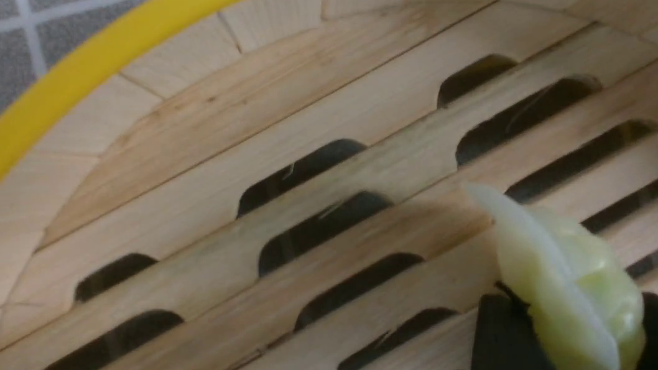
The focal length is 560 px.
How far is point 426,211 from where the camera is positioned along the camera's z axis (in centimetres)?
11.5

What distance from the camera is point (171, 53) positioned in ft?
0.304

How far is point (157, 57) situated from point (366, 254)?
5.4 centimetres

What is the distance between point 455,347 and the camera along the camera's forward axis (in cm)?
11.2

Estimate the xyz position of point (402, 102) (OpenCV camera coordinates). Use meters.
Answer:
(0.015, -0.017, 0.116)

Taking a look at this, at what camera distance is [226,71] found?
11.1 cm

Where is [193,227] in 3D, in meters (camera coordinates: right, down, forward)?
(-0.027, 0.009, 0.112)

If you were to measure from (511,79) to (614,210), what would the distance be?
0.119 ft

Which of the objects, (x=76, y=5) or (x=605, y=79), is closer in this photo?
(x=605, y=79)

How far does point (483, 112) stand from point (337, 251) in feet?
0.139

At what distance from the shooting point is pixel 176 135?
0.111 m

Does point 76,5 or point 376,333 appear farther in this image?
point 76,5

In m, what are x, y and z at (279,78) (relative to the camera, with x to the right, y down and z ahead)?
(-0.010, -0.021, 0.113)

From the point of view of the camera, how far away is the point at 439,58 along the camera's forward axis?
0.116 metres

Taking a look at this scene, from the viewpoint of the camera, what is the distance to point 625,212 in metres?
0.121

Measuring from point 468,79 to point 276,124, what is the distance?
0.041 metres

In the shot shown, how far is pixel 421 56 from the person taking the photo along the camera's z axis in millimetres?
116

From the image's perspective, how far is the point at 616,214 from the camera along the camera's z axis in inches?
4.72

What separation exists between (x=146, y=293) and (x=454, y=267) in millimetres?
62
